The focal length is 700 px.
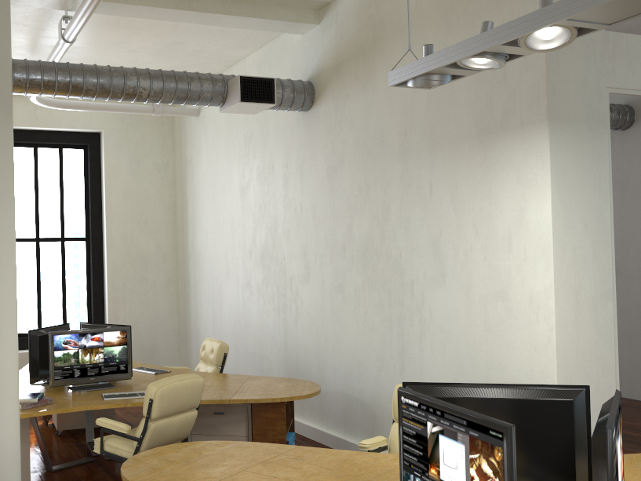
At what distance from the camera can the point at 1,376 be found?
3373 millimetres

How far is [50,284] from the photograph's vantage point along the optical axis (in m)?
17.4

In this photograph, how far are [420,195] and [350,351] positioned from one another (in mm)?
1755

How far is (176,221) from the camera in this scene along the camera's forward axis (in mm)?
10849

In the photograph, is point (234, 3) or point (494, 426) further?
point (234, 3)

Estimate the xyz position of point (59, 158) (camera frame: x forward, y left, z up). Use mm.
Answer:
(10179, 3968, 1283)

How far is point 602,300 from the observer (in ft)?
17.2

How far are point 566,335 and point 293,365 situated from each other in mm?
3429

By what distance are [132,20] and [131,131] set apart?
3.63m

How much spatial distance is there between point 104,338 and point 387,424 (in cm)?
268

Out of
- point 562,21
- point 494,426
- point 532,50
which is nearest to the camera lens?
point 494,426

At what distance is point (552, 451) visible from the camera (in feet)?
11.2

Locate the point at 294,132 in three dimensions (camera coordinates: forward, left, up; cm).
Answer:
(776, 29, 118)

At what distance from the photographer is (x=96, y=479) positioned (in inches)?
229

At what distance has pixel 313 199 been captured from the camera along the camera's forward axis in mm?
7452

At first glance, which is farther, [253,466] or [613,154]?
[613,154]

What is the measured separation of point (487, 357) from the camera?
216 inches

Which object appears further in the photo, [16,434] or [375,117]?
[375,117]

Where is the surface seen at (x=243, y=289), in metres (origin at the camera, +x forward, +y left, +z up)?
(8.85, 0.97, -0.63)

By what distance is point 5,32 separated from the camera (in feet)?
11.5

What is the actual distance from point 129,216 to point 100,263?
0.86 metres

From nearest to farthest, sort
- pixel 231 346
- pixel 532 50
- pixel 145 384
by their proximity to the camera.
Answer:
pixel 532 50 < pixel 145 384 < pixel 231 346

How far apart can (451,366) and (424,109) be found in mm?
2074
